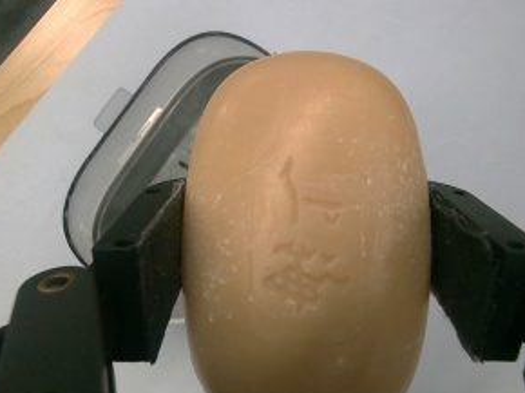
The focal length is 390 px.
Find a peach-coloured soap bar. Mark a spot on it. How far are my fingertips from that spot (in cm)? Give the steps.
Where the fingertips would meet: pixel (294, 200), depth ~ 10.8 cm
Peach-coloured soap bar: pixel (306, 236), depth ~ 8.2 cm
Ahead = object depth - fingertip depth = 8.2 - 10.8 = -2.6 cm
Right of the fingertips ~ 0.1 cm
Down from the fingertips ~ 0.9 cm
Distance = sqrt(ahead**2 + right**2 + down**2) = sqrt((-2.6)**2 + 0.1**2 + 0.9**2) = 2.8 cm
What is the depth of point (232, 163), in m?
0.089
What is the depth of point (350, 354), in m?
0.082
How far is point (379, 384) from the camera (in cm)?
8.6
